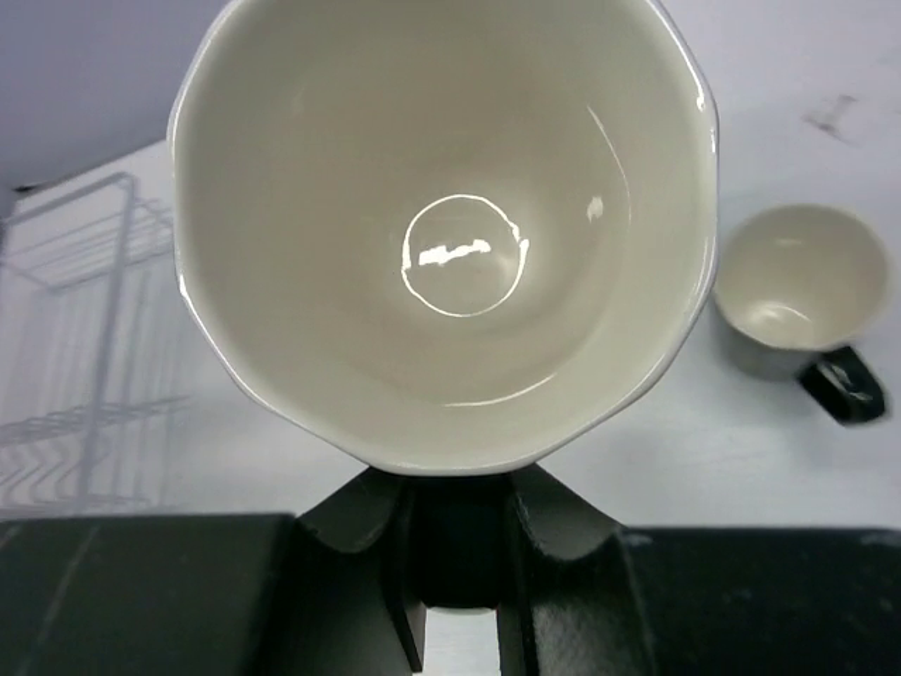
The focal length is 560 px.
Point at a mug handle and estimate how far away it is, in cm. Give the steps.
Position in the image: (839, 380)
Edge pixels: (818, 356), (872, 419)
Apparent span = sqrt((872 - 818)**2 + (419 - 356)**2) = 83 px
Real span ~ 3.8 cm
Distance from the camera = focal length * real span / apparent span = 560 * 3.8 / 83 = 25.6 cm
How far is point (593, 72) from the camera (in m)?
0.094
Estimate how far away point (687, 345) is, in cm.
39.8
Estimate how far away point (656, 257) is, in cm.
9.2
